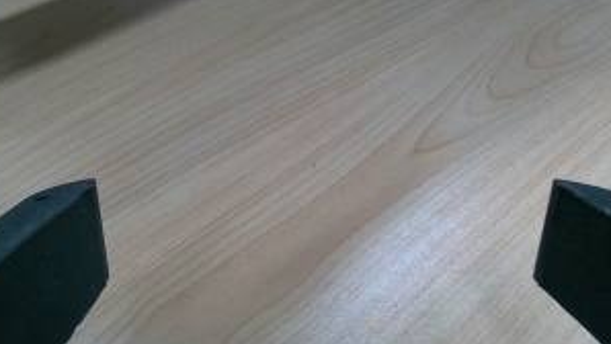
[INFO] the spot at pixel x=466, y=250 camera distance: 144mm.
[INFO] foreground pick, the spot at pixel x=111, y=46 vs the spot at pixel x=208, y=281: The spot at pixel x=208, y=281.
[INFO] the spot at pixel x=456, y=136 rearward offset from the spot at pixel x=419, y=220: 27mm.
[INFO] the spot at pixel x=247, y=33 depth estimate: 247mm.
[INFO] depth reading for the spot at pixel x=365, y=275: 140mm.
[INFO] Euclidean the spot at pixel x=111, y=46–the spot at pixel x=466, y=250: 216mm.
